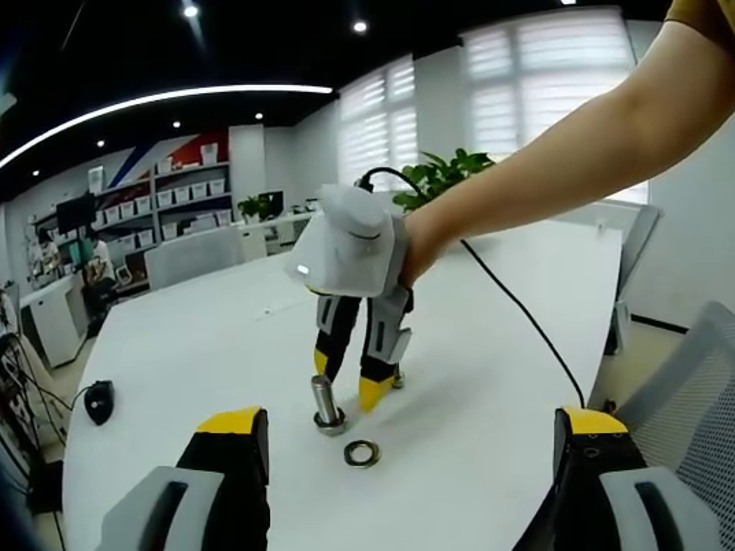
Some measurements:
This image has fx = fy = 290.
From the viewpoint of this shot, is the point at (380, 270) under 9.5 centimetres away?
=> nope
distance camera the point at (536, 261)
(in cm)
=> 82.3 centimetres
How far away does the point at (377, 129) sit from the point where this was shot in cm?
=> 330.0 centimetres
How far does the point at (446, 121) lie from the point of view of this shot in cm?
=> 248.6 centimetres
